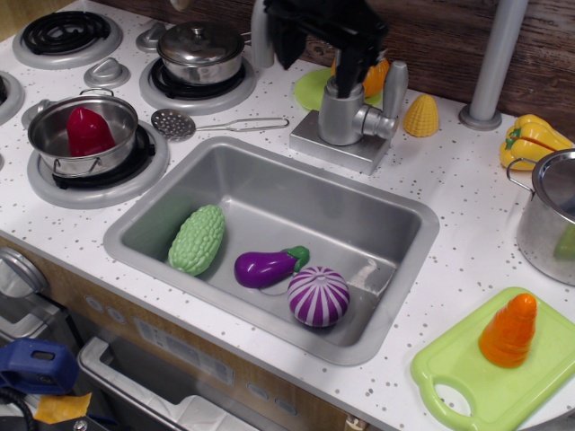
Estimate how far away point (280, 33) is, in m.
0.400
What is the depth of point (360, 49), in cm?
36.5
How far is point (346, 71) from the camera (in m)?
0.382
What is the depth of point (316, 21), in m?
0.386
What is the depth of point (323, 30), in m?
0.382
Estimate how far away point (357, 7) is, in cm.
36.5
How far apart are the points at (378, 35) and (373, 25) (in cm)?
1.0
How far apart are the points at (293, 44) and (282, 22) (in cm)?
2.9
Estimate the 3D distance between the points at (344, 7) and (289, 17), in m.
0.047
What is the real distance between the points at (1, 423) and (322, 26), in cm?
30.9
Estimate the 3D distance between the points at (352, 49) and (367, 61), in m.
0.016
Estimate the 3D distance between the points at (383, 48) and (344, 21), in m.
0.033
